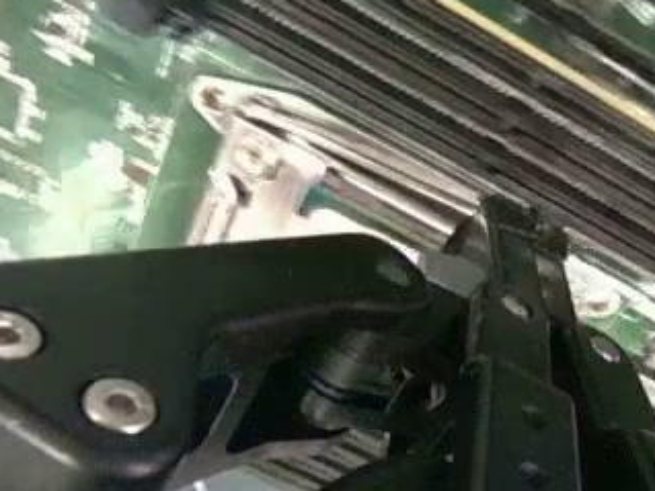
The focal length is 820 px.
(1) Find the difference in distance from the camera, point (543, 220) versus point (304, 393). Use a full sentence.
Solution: From the camera, point (543, 220) is more distant than point (304, 393) by 4.4 cm.
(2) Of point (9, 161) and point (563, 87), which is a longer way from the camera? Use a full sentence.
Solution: Between point (563, 87) and point (9, 161), the one that lies farther from the camera is point (9, 161).
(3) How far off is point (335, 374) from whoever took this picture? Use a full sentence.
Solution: The distance between the lens and point (335, 374) is 10.6 cm.
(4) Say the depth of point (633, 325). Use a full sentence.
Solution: The range from the camera to point (633, 325) is 18.0 cm.
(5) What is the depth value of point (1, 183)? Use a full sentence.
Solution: Point (1, 183) has a depth from the camera of 21.0 cm.
